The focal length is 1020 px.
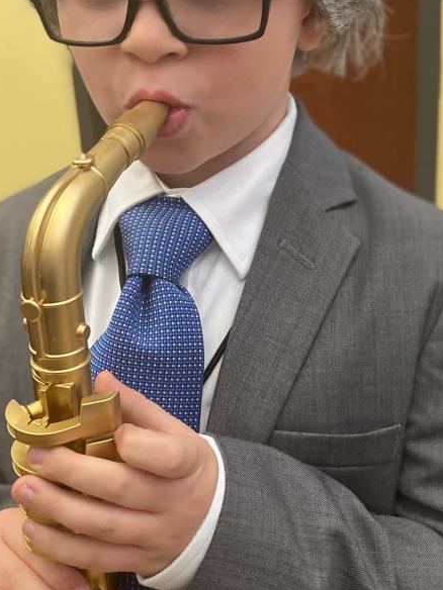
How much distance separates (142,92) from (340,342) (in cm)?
22

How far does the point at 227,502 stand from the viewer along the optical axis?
65 centimetres

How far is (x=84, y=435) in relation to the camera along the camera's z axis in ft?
1.95

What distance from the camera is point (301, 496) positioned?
678 mm

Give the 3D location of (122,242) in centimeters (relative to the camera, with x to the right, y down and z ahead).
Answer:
(-7, -4, 75)

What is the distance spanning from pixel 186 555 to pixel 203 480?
0.17 feet

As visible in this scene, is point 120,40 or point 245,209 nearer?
point 120,40

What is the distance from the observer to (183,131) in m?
0.66

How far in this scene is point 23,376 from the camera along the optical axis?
0.77 meters

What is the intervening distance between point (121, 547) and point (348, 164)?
0.34 meters

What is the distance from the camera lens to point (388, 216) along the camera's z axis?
0.75m

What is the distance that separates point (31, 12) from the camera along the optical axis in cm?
77

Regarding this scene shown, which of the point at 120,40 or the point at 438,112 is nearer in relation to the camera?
the point at 120,40

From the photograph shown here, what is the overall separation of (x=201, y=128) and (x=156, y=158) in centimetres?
4

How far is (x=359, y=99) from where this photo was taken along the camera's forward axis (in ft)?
2.64

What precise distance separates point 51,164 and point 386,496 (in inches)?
14.2

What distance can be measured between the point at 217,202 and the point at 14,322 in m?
0.18

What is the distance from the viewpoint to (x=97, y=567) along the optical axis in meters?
0.62

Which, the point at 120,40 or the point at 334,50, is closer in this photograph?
the point at 120,40

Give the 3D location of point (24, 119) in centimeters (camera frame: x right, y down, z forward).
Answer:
(-17, -15, 89)

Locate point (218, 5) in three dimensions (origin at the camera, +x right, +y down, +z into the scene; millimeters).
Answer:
(-2, -172, 616)
